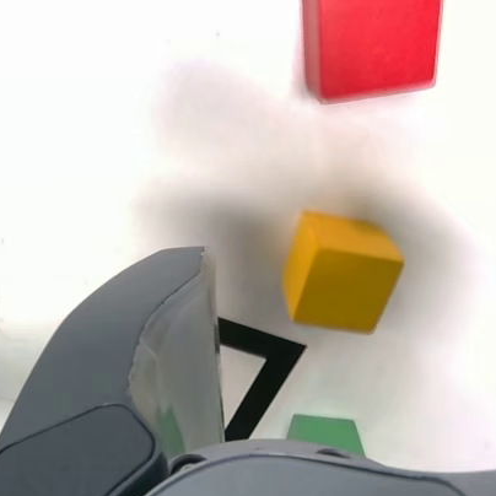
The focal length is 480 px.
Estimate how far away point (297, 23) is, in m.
0.191
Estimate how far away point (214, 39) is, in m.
0.195
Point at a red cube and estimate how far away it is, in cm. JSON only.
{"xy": [372, 44], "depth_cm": 16.0}
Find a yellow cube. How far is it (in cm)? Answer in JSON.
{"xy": [344, 273], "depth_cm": 20.7}
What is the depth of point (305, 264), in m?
0.213
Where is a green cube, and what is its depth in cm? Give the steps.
Pixel: (323, 431)
Endpoints: (291, 422), (360, 439)
Size in pixels = √((360 - 291)² + (439 - 422)²) = 71 px
True size ≈ 4.4 cm
Distance = focal length · true size / size in pixels = 480 · 4.4 / 71 = 29.7 cm
